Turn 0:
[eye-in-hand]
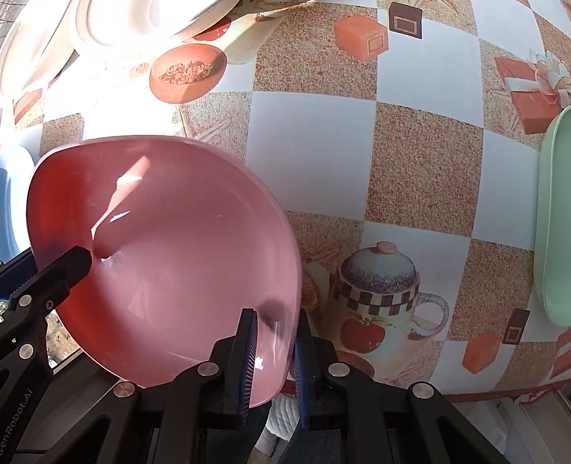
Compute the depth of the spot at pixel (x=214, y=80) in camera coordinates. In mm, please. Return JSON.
{"value_mm": 159}
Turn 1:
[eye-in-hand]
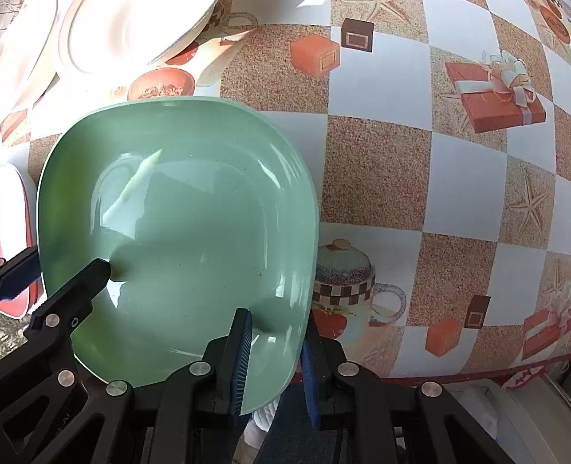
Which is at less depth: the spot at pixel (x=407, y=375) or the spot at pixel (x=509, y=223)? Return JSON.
{"value": "spot at pixel (x=509, y=223)"}
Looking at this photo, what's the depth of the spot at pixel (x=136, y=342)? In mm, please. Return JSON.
{"value_mm": 137}
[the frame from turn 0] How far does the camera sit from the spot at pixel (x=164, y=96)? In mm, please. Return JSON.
{"value_mm": 165}
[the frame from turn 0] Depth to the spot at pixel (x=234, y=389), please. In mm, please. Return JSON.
{"value_mm": 64}
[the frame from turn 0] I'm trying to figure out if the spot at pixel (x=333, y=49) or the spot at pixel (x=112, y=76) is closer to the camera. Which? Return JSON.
{"value": "spot at pixel (x=333, y=49)"}
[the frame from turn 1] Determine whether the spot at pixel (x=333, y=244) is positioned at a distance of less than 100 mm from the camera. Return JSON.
{"value": false}
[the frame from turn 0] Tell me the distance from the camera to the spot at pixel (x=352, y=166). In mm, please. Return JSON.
{"value_mm": 158}
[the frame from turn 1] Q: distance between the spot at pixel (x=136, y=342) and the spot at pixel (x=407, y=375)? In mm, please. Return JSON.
{"value_mm": 223}
